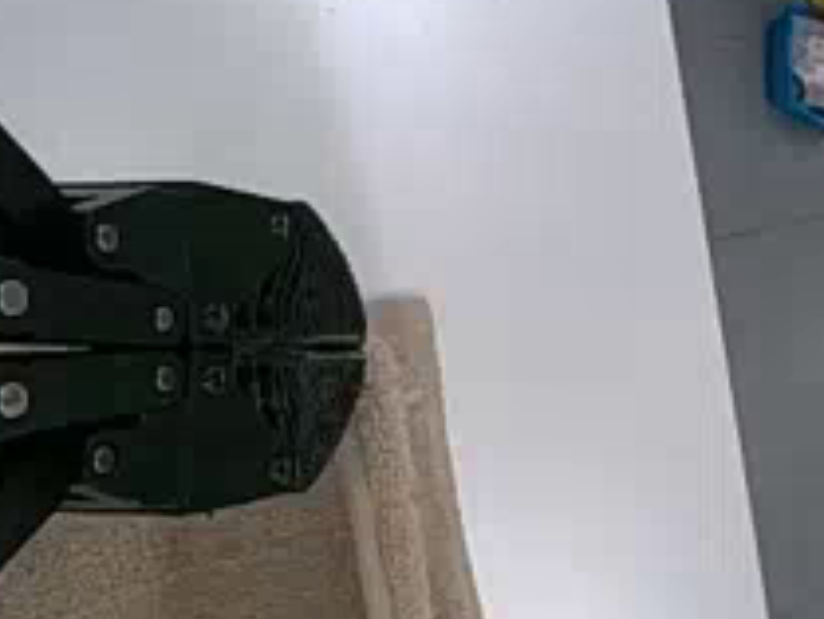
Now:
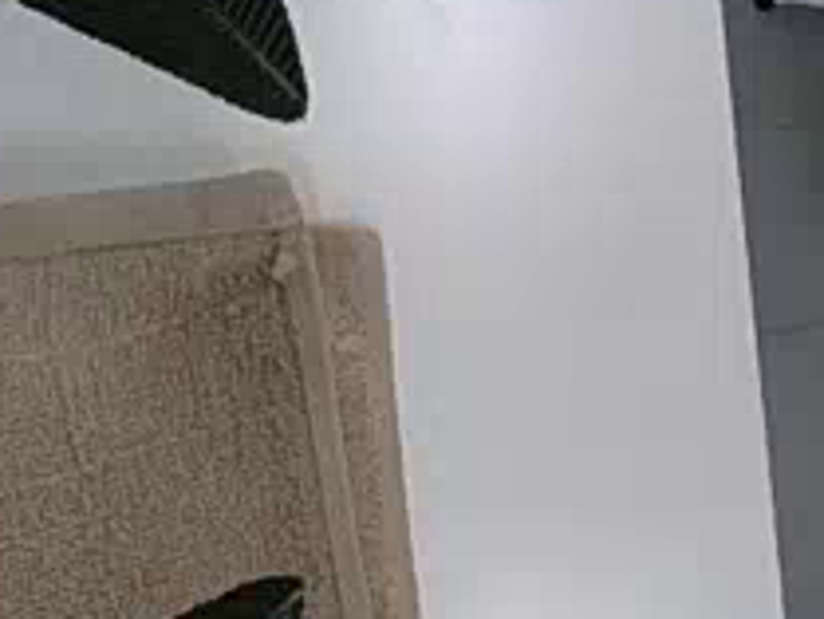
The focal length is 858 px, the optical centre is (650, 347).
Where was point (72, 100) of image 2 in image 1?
out of view
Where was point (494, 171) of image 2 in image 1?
out of view
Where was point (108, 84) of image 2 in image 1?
out of view
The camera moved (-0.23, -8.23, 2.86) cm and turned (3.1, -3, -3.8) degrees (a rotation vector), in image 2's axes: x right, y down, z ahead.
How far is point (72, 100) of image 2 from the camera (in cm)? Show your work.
Same point in image 1: out of view, so can't triangulate
Depth ≈ 23.1 cm
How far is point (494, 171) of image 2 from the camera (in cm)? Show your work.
Same point in image 1: out of view, so can't triangulate
Depth ≈ 31.5 cm
